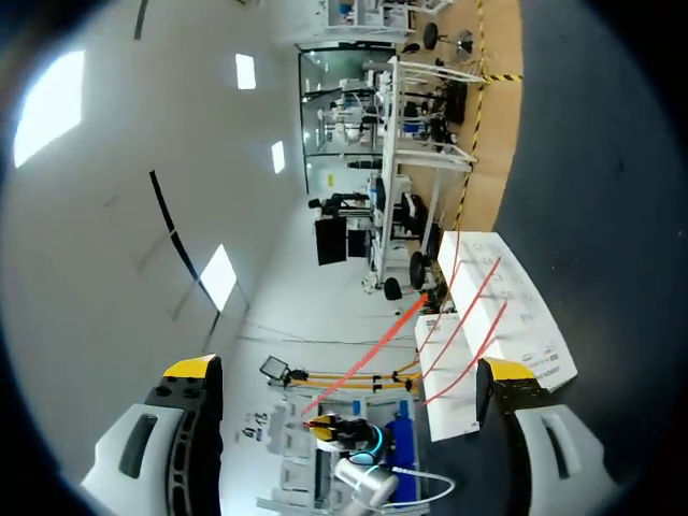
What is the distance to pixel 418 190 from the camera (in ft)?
10.942

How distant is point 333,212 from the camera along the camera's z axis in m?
3.289

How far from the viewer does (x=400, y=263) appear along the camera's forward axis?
12.284 feet

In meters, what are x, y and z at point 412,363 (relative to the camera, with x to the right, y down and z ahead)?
(0.673, 1.087, 2.215)

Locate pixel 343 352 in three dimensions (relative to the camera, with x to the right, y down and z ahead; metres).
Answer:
(-0.078, 1.077, 2.603)

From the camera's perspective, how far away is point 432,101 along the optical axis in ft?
6.635

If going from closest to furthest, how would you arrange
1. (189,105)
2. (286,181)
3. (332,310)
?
(189,105) < (332,310) < (286,181)

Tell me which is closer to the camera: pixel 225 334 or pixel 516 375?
pixel 516 375

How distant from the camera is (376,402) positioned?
6.571ft

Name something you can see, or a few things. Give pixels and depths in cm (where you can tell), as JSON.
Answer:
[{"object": "blocks", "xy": [509, 315], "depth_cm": 21.1}, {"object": "strand", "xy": [377, 348]}]

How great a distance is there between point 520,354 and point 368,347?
2.635m

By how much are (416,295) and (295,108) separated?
16.369 ft

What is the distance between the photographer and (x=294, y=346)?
267.7 cm

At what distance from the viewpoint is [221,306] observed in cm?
242.6

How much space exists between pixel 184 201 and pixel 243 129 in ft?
5.283

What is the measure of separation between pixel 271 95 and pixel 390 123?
324.1cm

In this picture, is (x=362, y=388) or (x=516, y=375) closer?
(x=516, y=375)

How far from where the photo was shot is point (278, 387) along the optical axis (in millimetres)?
1774
